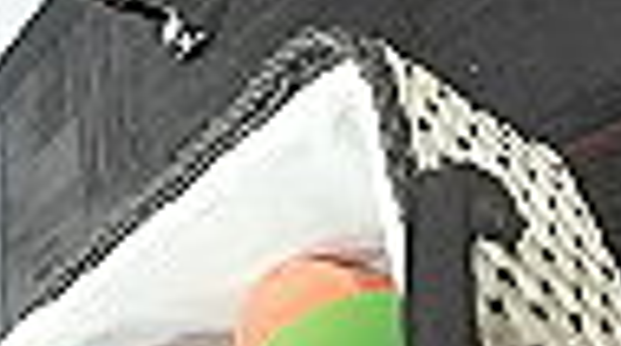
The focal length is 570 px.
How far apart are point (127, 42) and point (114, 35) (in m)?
0.071

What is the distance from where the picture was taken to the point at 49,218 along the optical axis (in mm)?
1568

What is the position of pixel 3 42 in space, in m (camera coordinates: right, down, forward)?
(-0.863, -0.369, 1.655)

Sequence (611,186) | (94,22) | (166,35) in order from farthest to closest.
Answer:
(94,22) → (166,35) → (611,186)

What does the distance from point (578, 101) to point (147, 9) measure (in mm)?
793

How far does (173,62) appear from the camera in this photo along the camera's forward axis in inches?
49.63

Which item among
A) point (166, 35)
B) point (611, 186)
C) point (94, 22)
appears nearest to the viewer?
point (611, 186)

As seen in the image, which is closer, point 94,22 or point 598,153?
point 598,153

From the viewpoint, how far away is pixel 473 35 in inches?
29.97

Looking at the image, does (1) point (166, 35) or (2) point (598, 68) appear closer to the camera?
(2) point (598, 68)

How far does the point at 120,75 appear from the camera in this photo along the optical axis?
1410 mm

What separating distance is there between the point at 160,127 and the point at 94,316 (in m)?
0.912

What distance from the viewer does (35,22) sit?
1605 millimetres

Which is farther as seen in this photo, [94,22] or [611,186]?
[94,22]

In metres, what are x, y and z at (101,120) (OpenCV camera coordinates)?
(-0.513, -0.129, 1.439)

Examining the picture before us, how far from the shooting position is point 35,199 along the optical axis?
1637 mm

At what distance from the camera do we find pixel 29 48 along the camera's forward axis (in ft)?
5.543

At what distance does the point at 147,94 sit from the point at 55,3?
1.569 ft

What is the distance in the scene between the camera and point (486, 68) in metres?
0.742

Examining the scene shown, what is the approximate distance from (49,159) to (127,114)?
409 mm

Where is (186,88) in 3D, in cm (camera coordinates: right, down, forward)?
(-25.7, -17.8, 121.0)

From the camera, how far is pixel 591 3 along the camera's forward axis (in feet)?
2.162

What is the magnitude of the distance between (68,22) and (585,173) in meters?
1.459
